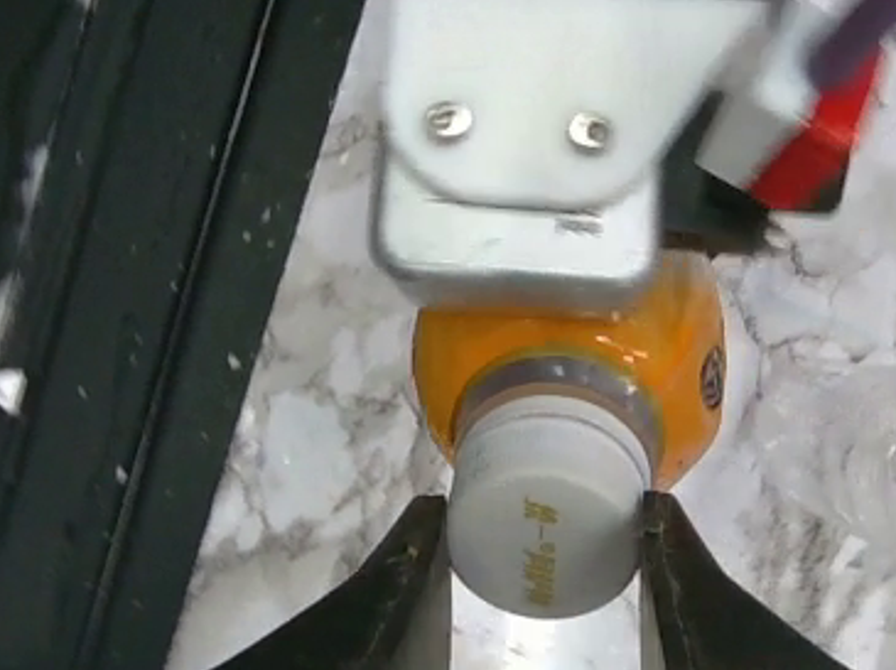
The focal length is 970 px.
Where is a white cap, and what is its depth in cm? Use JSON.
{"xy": [548, 469], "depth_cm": 13.6}
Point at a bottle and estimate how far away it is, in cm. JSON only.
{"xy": [565, 415], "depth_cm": 14.3}
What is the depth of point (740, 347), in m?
0.417
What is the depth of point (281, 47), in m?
0.387
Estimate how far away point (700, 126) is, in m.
0.134
